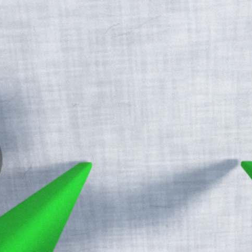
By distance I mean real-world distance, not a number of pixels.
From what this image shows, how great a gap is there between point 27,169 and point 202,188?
10.7 cm

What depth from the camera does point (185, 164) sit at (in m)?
0.13

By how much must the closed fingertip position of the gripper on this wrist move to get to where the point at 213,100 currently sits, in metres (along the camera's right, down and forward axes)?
(0.027, -0.036, 0.000)

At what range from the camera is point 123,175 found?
0.13 m

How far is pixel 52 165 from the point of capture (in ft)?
0.44

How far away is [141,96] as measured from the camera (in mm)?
124

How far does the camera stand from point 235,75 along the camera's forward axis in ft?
0.39

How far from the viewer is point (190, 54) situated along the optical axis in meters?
0.12

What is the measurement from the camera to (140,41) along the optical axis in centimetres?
12.0

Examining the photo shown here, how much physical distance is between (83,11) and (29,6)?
30 mm

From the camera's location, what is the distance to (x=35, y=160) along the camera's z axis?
5.33 inches

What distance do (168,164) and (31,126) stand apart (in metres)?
0.08

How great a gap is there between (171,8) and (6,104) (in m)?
0.11

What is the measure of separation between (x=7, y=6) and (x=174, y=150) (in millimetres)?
124

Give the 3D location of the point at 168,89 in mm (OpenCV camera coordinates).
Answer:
(24, -21, 122)

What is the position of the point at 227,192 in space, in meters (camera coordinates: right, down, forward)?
(0.062, 0.040, 0.127)

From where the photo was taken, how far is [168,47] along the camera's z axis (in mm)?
119

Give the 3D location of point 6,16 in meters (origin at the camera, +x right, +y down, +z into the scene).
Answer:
(-0.066, -0.060, 0.125)

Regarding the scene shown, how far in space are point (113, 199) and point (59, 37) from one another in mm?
99
